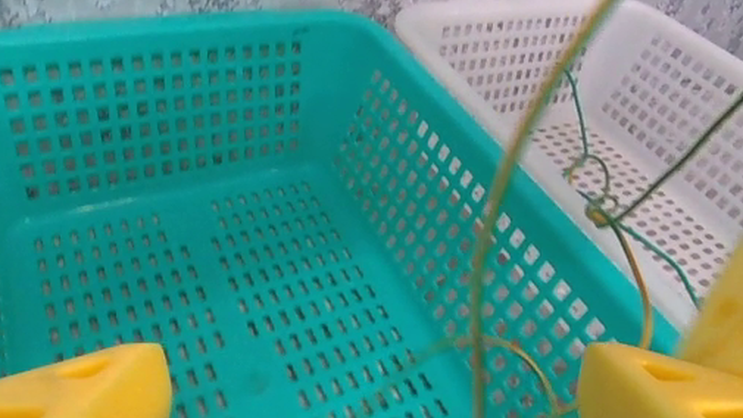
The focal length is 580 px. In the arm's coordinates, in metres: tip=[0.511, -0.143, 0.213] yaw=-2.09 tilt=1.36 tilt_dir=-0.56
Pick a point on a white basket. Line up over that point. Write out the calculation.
White basket: at (711, 144)
Spot straight below the gripper: below the picture
Error right in the picture ≈ 0.294 m
Error up in the picture ≈ 0.312 m
Picture right, in the arm's axes = (cos(yaw), sin(yaw)) = (cos(-2.09), sin(-2.09)) = (-0.496, -0.868)
Picture up, in the arm's axes = (-sin(yaw), cos(yaw)) = (0.868, -0.496)
Move = error right * picture right + error up * picture up = 0.294 * (-0.496, -0.868) + 0.312 * (0.868, -0.496) = (0.125, -0.410) m
Goal = tip + move = (0.511, -0.143) + (0.125, -0.410) = (0.636, -0.553) m
Distance to move = sqrt(0.125^2 + (-0.410)^2) = 0.429 m
Lined up before moving (within 0.02 m)? 0.429 >= 0.02, so no
